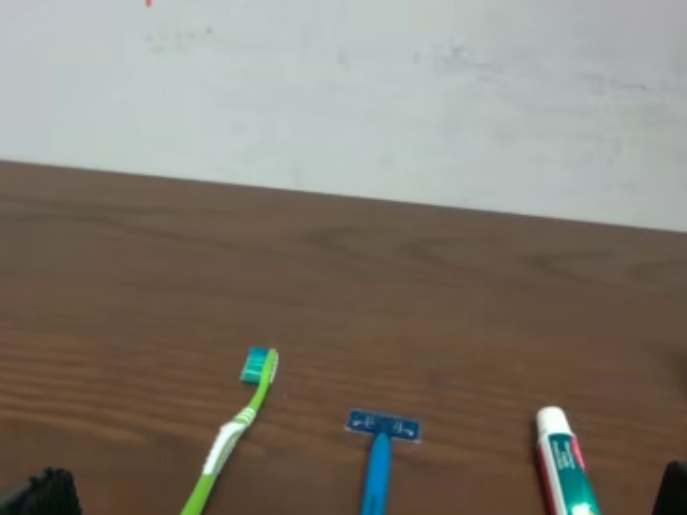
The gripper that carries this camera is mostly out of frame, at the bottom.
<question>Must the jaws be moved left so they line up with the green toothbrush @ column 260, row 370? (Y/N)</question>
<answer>Y</answer>
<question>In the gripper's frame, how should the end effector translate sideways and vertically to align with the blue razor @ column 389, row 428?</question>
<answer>right: 1.9 centimeters, then down: 14.5 centimeters</answer>
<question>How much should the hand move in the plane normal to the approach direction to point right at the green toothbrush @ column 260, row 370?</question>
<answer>left: 5.6 centimeters, then down: 13.4 centimeters</answer>
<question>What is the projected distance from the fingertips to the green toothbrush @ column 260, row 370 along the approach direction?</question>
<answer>around 23.0 centimeters</answer>
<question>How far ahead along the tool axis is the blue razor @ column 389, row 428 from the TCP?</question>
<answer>around 19.2 centimeters</answer>
